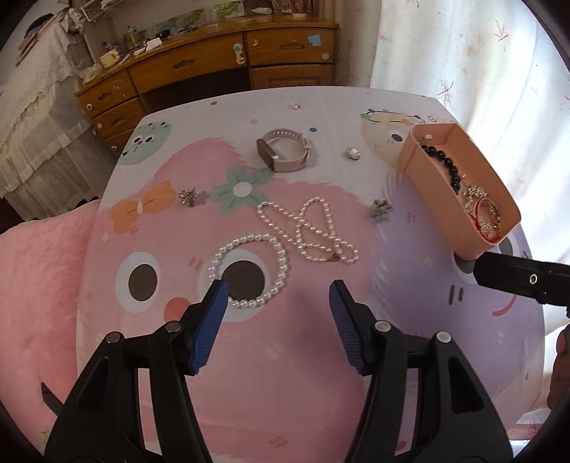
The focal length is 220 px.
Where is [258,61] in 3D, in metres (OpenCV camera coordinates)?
(-0.079, -0.623, 0.672)

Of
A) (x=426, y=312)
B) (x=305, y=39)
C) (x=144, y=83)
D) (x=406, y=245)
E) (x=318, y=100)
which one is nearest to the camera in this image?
(x=426, y=312)

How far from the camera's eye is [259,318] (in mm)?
175

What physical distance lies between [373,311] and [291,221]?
0.118 m

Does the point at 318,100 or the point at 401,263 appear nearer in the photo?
the point at 401,263

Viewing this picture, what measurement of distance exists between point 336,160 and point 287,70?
0.702 metres

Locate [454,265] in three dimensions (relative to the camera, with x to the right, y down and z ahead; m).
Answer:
(0.192, 0.047, 0.180)

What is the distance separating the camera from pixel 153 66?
1.948ft

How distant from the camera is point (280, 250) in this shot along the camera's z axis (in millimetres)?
204

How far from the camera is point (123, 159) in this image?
29.9 centimetres

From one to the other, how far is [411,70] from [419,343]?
2.065 feet

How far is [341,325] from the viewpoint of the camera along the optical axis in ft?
0.312

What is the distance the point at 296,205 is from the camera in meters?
0.229

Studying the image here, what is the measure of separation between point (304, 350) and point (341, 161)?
21.3cm

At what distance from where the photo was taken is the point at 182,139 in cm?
30.3

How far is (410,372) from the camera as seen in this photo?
5.38 inches

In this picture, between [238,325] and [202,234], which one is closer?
[238,325]
